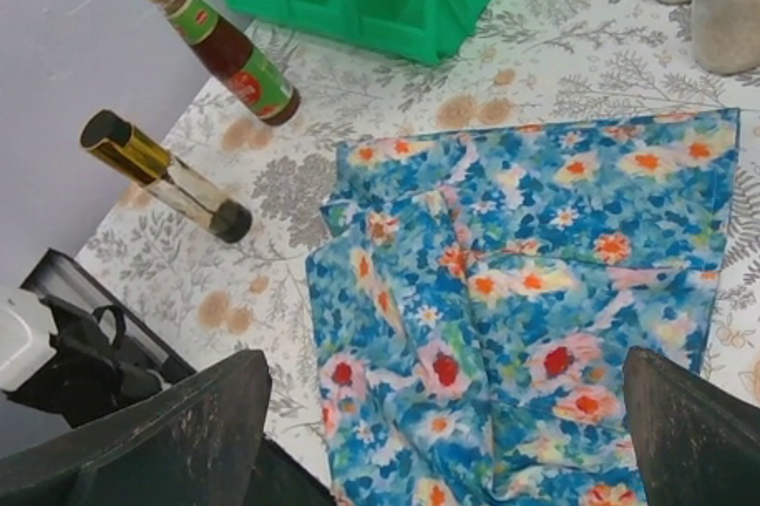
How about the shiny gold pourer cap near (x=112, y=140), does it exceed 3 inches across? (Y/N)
N
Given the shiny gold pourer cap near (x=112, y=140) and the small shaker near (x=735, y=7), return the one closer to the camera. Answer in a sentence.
The small shaker is closest.
